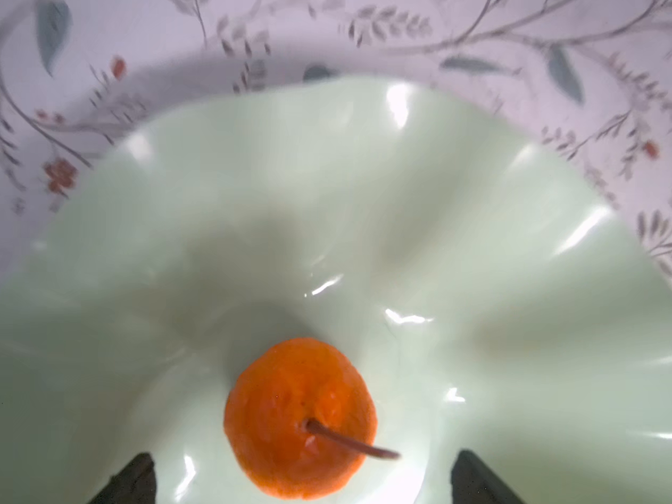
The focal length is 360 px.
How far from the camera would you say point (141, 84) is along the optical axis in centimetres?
15.3

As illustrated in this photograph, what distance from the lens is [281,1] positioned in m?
0.17

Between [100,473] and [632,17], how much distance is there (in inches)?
12.56

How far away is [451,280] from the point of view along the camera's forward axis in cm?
15.0

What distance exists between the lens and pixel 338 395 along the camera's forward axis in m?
0.11

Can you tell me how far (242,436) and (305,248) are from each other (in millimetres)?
66

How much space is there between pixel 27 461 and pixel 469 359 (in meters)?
0.16

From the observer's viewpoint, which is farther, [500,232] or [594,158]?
[594,158]

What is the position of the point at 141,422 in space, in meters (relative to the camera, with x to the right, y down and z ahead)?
(-0.071, 0.058, 0.121)

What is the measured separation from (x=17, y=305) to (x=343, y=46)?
0.536 feet

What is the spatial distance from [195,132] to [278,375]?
73 mm

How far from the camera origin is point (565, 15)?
0.677 ft

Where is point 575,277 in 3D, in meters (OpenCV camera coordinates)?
(0.081, 0.008, 0.131)

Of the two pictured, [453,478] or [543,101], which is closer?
[453,478]

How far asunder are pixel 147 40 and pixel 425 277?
156mm

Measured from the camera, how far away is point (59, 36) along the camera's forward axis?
14.8cm

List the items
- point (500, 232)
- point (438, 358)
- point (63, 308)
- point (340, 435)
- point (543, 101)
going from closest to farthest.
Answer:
point (63, 308) → point (340, 435) → point (500, 232) → point (438, 358) → point (543, 101)

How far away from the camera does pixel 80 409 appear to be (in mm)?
101

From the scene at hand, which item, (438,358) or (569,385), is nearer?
(569,385)

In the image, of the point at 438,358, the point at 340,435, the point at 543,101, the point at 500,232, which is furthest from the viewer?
the point at 543,101

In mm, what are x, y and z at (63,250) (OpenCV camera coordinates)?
(-70, 0, 85)

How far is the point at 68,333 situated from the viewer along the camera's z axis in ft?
0.31

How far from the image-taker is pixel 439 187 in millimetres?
124
